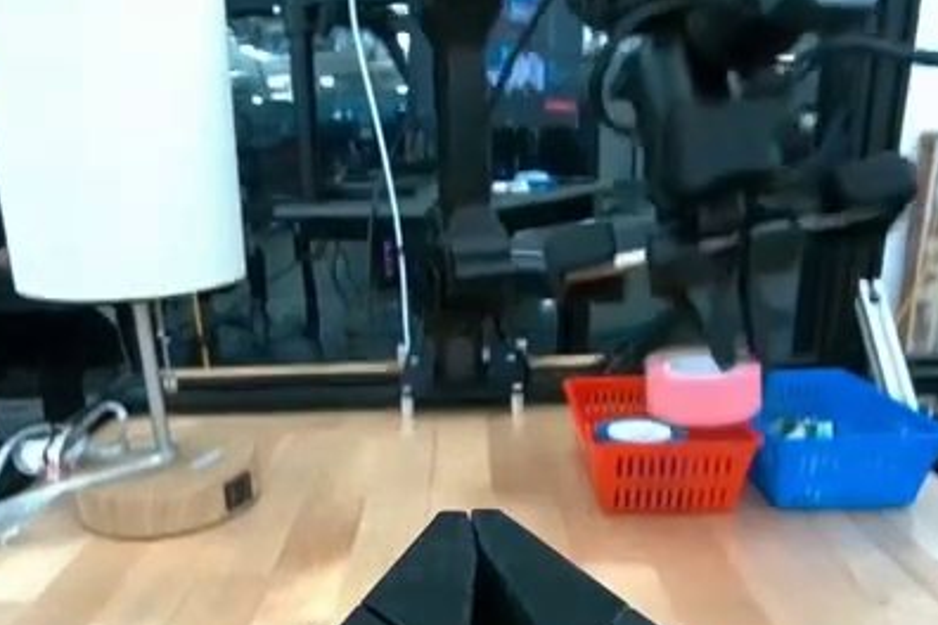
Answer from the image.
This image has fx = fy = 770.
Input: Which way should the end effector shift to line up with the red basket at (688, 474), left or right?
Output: Right
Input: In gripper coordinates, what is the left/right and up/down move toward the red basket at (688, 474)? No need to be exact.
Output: Right 0.19 m, then down 0.16 m
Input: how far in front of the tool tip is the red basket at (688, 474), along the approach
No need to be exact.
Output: 0.38 m
